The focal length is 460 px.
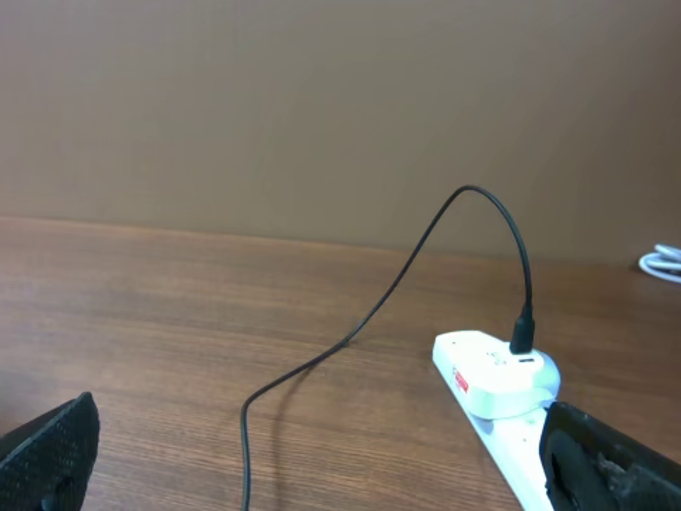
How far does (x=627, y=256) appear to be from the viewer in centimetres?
59.8

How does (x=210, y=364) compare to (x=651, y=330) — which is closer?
(x=210, y=364)

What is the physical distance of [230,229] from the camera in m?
0.65

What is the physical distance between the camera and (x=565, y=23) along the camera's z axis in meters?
0.49

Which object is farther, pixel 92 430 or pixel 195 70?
pixel 195 70

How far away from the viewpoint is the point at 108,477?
0.29 m

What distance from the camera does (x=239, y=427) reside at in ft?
1.09

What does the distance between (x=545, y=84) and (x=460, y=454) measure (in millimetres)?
412

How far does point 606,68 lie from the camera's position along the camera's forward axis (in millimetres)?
507

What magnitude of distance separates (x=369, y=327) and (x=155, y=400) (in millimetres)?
206

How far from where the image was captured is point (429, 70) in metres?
0.53

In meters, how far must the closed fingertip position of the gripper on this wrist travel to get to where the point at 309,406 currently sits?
0.27

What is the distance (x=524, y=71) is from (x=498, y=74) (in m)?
0.03

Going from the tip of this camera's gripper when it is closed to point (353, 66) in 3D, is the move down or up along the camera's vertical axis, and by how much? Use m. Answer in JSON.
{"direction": "up", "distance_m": 0.255}

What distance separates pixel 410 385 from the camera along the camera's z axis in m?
0.38

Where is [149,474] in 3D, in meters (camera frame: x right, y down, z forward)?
(-0.124, 0.143, 0.292)

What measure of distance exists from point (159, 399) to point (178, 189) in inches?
14.05

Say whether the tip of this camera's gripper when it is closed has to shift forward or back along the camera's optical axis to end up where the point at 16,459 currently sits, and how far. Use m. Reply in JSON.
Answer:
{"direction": "back", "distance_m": 0.027}

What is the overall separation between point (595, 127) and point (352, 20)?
0.989ft

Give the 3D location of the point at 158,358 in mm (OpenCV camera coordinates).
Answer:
(-160, 90, 397)

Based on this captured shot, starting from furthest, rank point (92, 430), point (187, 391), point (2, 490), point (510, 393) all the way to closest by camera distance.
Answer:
point (187, 391) > point (510, 393) > point (92, 430) > point (2, 490)

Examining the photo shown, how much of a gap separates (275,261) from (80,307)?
22.5cm

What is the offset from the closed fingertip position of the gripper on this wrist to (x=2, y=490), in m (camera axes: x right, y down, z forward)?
(-0.045, 0.000, -0.030)

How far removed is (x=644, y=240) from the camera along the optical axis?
1.922 feet

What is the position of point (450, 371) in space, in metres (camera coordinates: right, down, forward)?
(0.086, 0.091, 0.364)

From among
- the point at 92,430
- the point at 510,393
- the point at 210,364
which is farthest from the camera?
the point at 210,364

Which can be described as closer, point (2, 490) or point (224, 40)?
point (2, 490)
